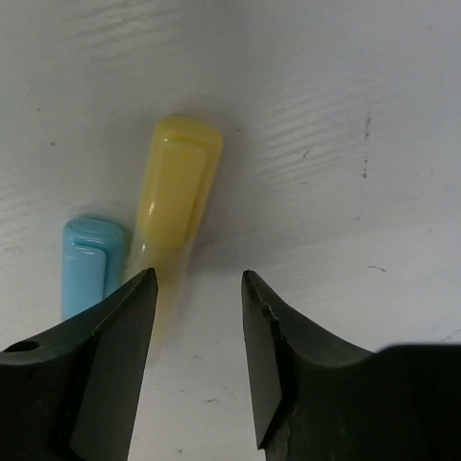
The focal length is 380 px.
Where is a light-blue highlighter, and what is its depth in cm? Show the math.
Pixel: (90, 264)
Opposite edges: (63, 267), (123, 269)
Apparent size = √((123 − 63)² + (269 − 267)²) = 60 px
Actual size ≈ 2.4 cm
Depth = focal length × actual size ÷ apparent size = 380 × 2.4 ÷ 60 = 15.2 cm
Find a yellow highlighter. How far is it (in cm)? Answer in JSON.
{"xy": [177, 183], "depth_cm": 13.3}
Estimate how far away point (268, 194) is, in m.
0.149
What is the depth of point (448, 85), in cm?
13.0
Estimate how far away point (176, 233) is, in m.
0.142
